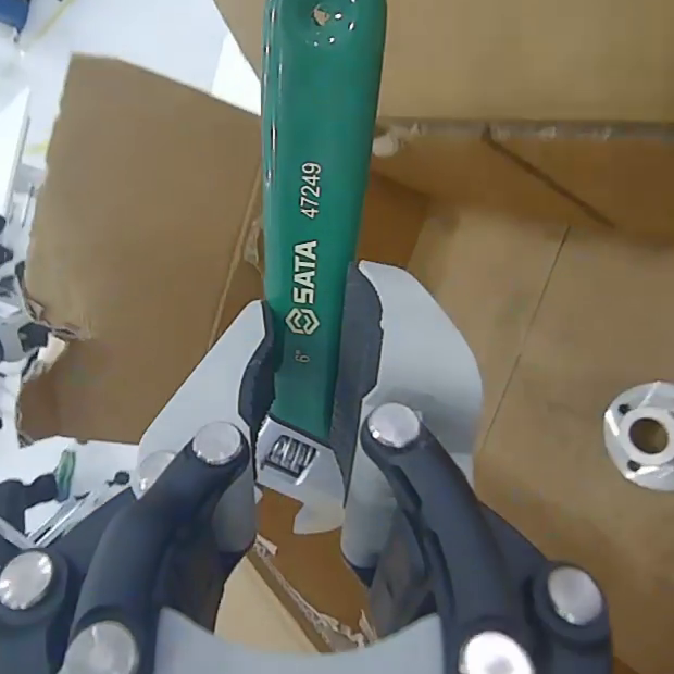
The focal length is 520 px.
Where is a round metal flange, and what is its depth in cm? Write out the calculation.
Pixel: (665, 439)
Endpoints: (663, 382), (663, 490)
Apparent size = 490 - 382 = 108 px
True size ≈ 5.5 cm
Distance = focal length × true size / apparent size = 520 × 5.5 / 108 = 26.5 cm
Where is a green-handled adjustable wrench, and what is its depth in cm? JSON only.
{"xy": [327, 5], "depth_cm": 9.5}
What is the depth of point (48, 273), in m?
0.295
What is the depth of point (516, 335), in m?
0.339
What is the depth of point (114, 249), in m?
0.303
